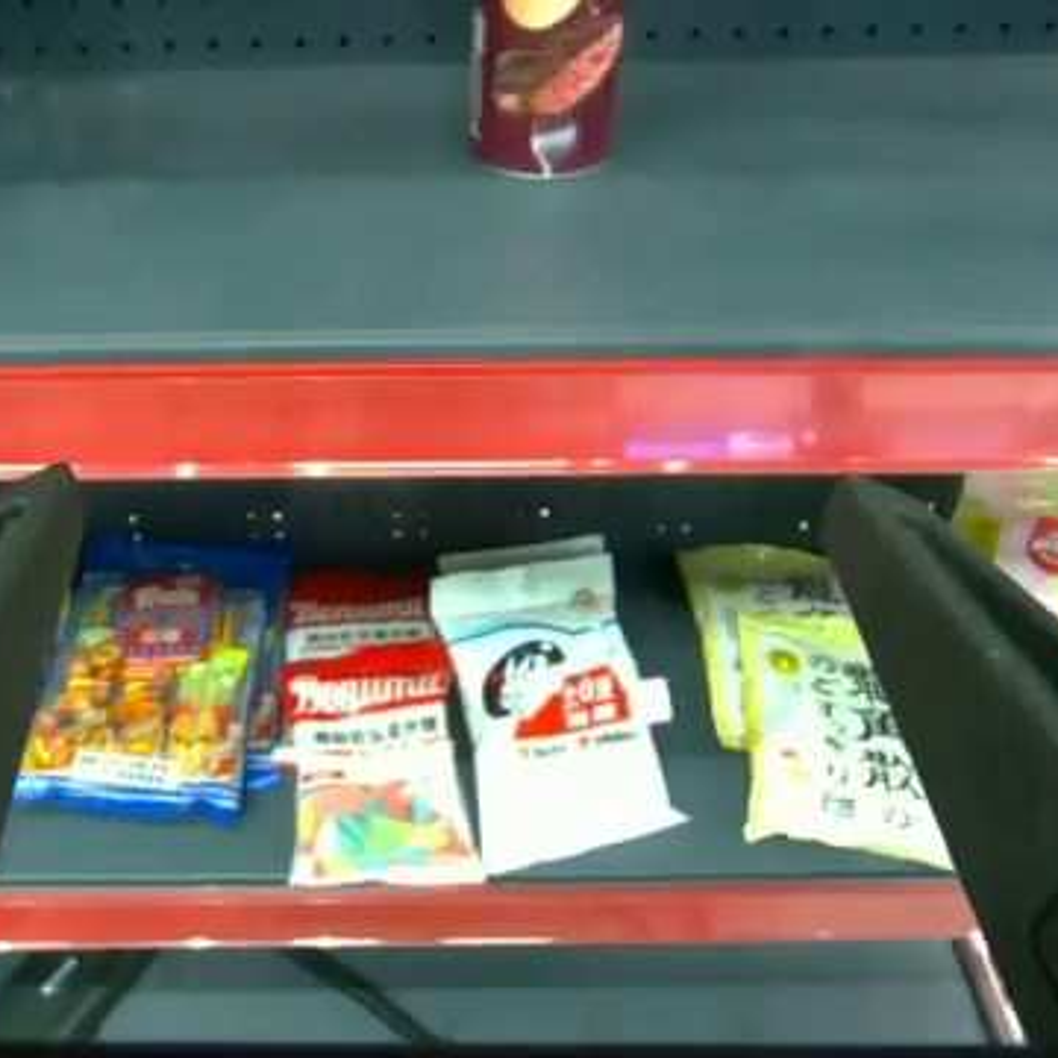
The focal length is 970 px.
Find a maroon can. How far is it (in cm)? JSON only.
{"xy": [521, 83], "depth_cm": 41.5}
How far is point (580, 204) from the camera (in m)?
0.42
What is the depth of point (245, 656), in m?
0.72
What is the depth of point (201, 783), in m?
0.65
